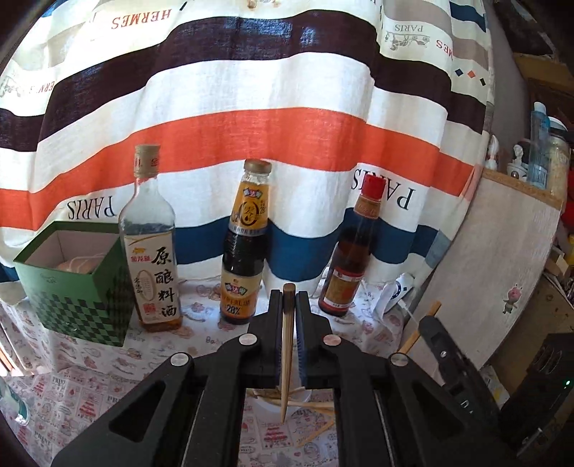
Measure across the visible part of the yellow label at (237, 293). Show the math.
Actual span ≈ 5.4 cm
Edge pixels: (220, 292), (257, 296)
Apparent span = √((257 - 220)² + (296 - 292)²) = 37 px
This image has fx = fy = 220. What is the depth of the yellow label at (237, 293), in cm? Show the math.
Distance = focal length · actual span / apparent span = 220 · 5.4 / 37 = 32.1 cm
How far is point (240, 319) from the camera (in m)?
0.325
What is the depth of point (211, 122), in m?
0.218
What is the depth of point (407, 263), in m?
0.401
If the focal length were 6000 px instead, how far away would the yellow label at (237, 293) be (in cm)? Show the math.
Distance = focal length · actual span / apparent span = 6000 · 5.4 / 37 = 875.7 cm
